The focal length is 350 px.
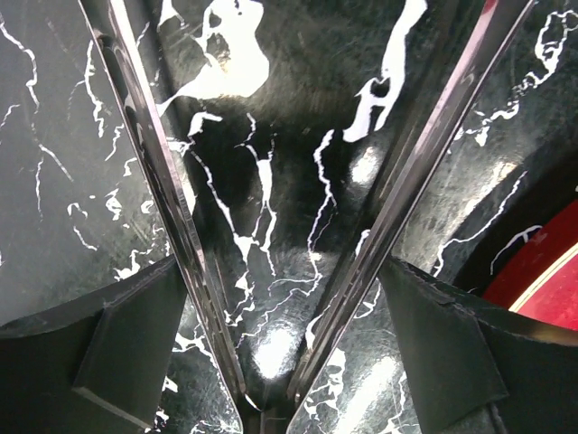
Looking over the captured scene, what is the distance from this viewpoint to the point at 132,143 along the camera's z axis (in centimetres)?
13.5

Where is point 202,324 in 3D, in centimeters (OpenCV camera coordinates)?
(-4.1, 4.8, 16.4)

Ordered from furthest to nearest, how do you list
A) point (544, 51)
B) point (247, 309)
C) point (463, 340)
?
point (247, 309), point (544, 51), point (463, 340)

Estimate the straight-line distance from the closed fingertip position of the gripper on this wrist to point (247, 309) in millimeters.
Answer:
33

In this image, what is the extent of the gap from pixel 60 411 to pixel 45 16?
0.12 meters

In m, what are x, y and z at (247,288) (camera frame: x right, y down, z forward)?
(-0.020, 0.031, 0.161)

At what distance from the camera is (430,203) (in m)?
0.14

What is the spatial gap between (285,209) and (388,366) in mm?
99

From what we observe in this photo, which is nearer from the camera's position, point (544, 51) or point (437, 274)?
point (544, 51)

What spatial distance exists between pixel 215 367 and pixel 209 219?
85 mm

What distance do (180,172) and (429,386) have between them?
0.373 feet

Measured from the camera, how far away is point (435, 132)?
0.420 feet

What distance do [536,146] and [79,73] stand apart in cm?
16.9

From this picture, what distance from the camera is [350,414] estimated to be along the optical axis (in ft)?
0.63

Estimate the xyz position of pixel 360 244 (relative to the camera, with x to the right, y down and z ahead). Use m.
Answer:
(0.030, 0.010, 0.149)

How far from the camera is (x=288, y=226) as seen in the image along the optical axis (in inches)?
5.78

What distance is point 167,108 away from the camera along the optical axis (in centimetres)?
12.9

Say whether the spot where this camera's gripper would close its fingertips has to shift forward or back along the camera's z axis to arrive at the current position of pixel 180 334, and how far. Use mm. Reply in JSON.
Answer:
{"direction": "forward", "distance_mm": 25}

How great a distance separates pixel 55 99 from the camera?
12.9 centimetres

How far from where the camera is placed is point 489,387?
0.232ft

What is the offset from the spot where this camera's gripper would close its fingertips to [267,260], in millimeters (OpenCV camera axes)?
(-8, -2, 5)

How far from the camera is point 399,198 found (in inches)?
5.49

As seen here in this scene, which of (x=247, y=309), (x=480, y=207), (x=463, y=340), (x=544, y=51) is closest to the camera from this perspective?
(x=463, y=340)

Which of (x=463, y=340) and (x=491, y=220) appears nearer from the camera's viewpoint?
(x=463, y=340)

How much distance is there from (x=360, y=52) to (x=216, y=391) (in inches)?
6.99

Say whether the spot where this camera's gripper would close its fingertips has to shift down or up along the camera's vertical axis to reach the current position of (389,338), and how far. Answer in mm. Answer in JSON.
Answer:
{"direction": "down", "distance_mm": 38}
